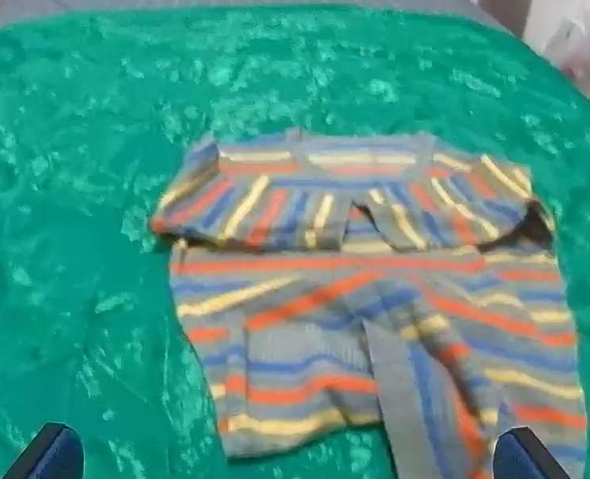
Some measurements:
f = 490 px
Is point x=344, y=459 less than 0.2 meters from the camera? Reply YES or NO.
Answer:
NO
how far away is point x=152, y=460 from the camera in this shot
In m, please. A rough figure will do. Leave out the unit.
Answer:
0.30
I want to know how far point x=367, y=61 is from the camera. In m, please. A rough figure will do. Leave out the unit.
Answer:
0.86
